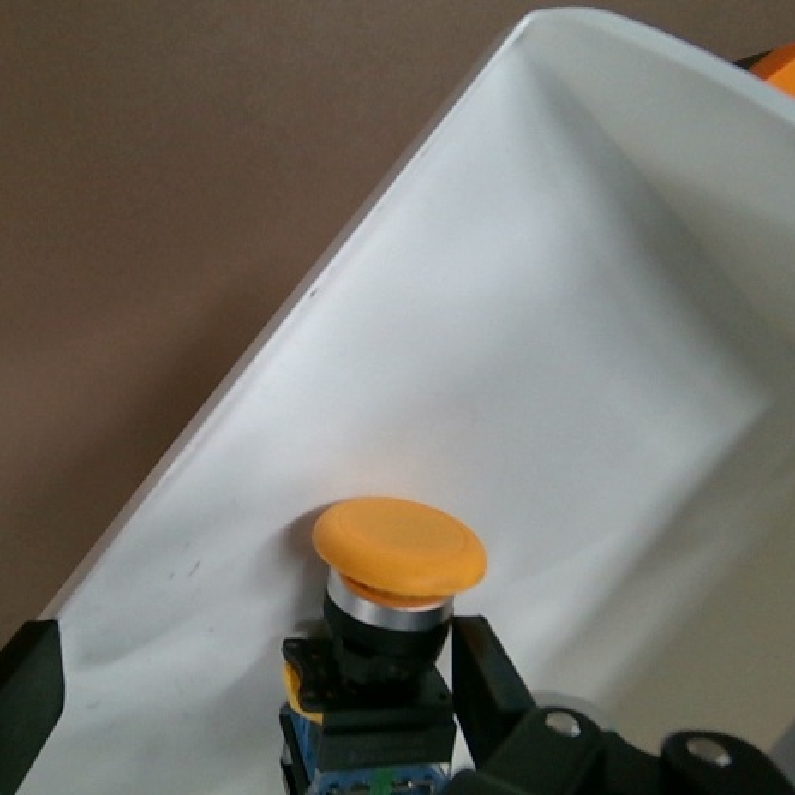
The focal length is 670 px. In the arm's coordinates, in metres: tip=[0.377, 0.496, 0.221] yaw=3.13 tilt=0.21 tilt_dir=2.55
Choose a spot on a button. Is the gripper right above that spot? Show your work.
Button: pixel (396, 610)
Going straight down, the gripper lands at: (253, 611)
Error right in the image ≈ 0.029 m
Error up in the image ≈ 0.014 m
Image right, in the arm's axes = (cos(yaw), sin(yaw)) = (cos(3.13), sin(3.13)) = (-1.000, 0.012)
Image up, in the arm's axes = (-sin(yaw), cos(yaw)) = (-0.012, -1.000)
Move = error right · image right + error up · image up = 0.029 · (-1.000, 0.012) + 0.014 · (-0.012, -1.000) = (-0.029, -0.014) m
Goal = tip + move = (0.377, 0.496) + (-0.029, -0.014) = (0.348, 0.482) m
Length of the move = √((-0.029)² + (-0.014)²) = 0.032 m
Lined up (within 0.02 m)? 0.032 ≥ 0.02, so no
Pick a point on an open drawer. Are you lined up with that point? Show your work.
Open drawer: pixel (571, 316)
Going straight down, the gripper lands at: (253, 611)
Error right in the image ≈ 0.085 m
Error up in the image ≈ 0.073 m
Image right, in the arm's axes = (cos(yaw), sin(yaw)) = (cos(3.13), sin(3.13)) = (-1.000, 0.012)
Image up, in the arm's axes = (-sin(yaw), cos(yaw)) = (-0.012, -1.000)
Move = error right · image right + error up · image up = 0.085 · (-1.000, 0.012) + 0.073 · (-0.012, -1.000) = (-0.086, -0.072) m
Goal = tip + move = (0.377, 0.496) + (-0.086, -0.072) = (0.291, 0.424) m
Length of the move = √((-0.086)² + (-0.072)²) = 0.112 m
Lined up (within 0.02 m)? 0.112 ≥ 0.02, so no
